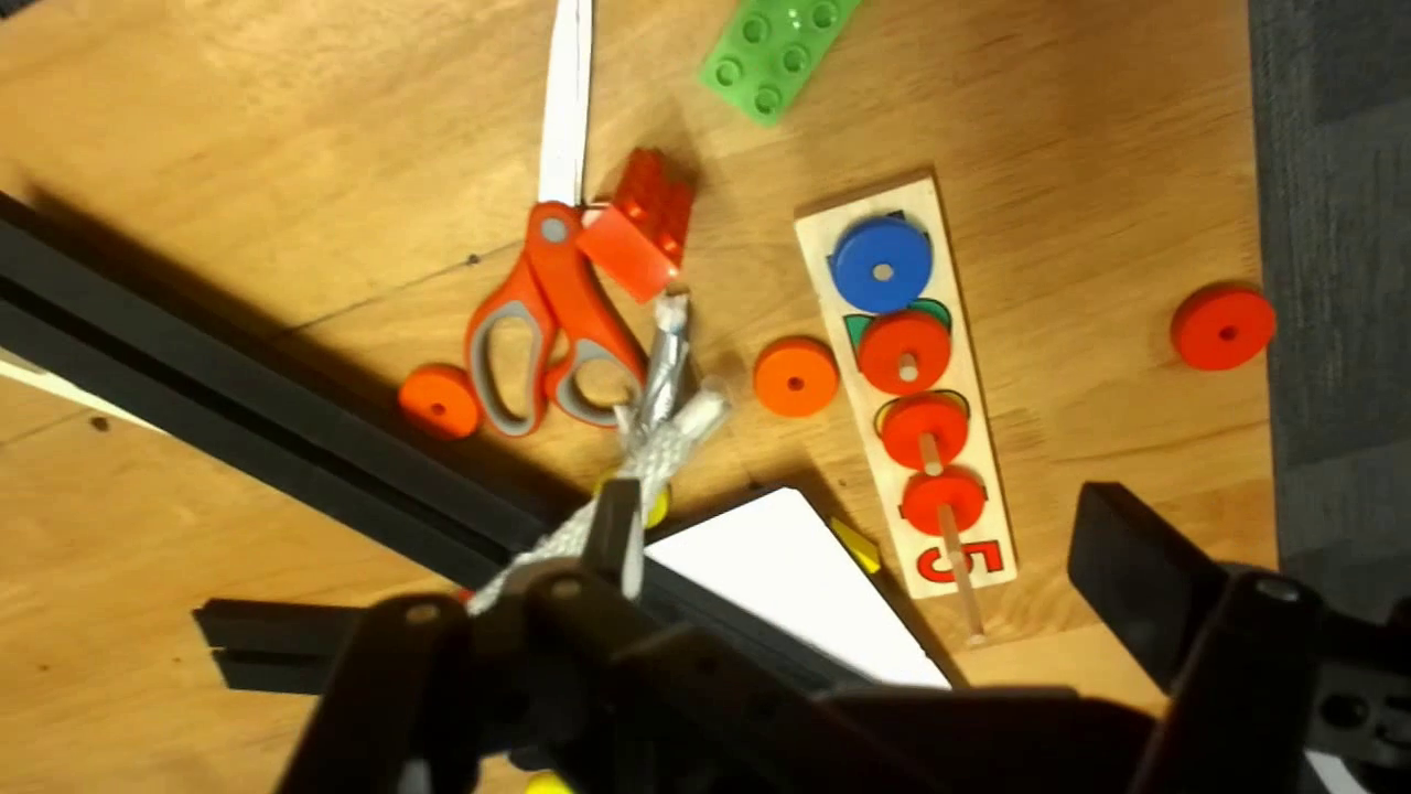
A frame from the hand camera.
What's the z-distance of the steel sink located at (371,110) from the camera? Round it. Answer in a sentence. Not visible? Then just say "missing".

missing

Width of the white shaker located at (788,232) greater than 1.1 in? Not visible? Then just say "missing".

missing

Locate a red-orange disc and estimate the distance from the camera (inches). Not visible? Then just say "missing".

(1203,332), 13 in

